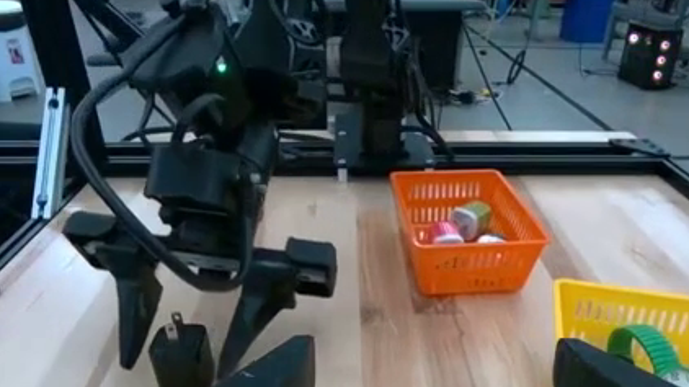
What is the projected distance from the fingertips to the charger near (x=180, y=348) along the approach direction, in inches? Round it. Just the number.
8

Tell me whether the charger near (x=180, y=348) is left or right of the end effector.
left

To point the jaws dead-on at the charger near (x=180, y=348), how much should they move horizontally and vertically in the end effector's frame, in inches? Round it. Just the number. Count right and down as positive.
(-6, 4)

